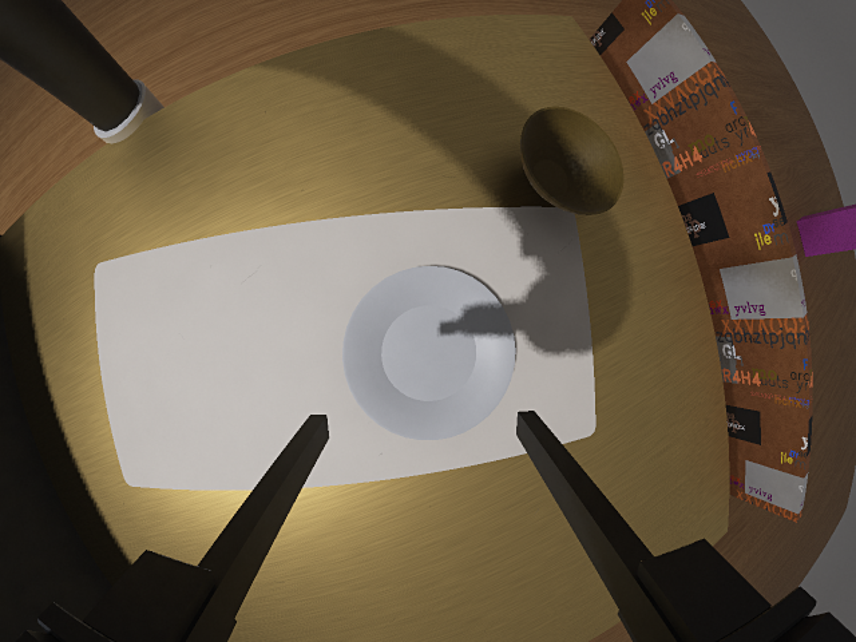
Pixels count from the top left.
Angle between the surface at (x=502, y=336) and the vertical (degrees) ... 69 degrees
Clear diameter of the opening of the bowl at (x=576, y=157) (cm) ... 12 centimetres
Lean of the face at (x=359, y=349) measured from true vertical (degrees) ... 69 degrees
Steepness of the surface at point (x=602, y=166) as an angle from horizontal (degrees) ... 60 degrees
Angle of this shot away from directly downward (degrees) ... 9 degrees
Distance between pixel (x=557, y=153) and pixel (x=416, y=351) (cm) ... 27 centimetres
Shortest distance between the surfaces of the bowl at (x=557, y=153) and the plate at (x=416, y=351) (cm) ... 10 centimetres
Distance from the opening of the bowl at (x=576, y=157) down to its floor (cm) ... 6 centimetres
